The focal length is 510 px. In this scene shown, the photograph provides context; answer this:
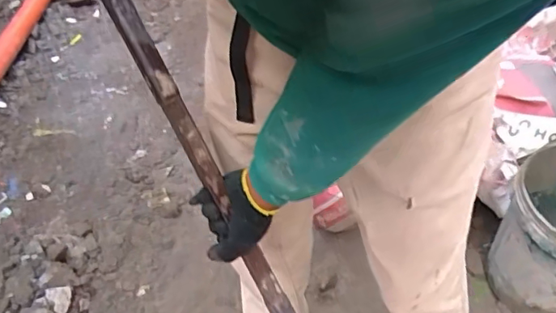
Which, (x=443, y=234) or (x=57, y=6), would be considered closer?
(x=443, y=234)

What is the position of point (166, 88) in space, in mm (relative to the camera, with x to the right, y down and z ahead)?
(-143, -86, 647)

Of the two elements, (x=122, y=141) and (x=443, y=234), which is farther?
(x=122, y=141)

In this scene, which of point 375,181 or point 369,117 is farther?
point 375,181

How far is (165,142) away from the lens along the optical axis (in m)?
1.664

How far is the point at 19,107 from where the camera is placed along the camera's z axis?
1.769 meters

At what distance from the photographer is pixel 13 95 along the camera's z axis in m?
1.849

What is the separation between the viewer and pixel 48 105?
5.755 feet

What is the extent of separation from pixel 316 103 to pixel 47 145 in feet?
4.679

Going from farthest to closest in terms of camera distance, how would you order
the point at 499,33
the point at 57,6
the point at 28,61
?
the point at 57,6 > the point at 28,61 > the point at 499,33

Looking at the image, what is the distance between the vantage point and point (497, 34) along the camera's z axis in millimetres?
257

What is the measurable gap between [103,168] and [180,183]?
247 millimetres

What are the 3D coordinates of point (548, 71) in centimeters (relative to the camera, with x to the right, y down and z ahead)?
(75.2, -23.7, 145.0)

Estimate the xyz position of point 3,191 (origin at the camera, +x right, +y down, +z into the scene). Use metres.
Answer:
(-0.812, 0.103, 1.488)

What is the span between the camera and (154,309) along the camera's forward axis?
4.052 feet

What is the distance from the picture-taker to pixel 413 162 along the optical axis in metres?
0.582

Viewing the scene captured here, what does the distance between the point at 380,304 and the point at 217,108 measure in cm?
69.8

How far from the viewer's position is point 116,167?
159.1cm

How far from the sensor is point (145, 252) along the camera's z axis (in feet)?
4.390

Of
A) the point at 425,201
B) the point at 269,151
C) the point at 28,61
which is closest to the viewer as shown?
the point at 269,151

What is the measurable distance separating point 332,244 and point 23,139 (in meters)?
1.069

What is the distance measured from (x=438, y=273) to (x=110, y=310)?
0.859 meters

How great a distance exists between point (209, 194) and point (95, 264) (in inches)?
30.47
